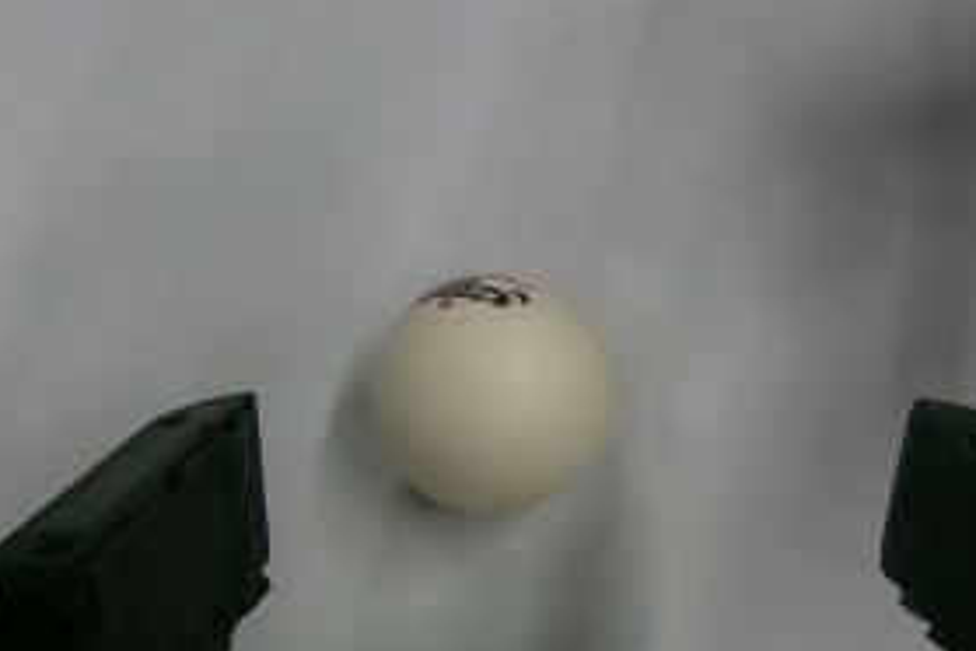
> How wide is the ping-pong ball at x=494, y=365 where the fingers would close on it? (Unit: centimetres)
3.8 cm.
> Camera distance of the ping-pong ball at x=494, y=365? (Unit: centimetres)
11.1 cm.
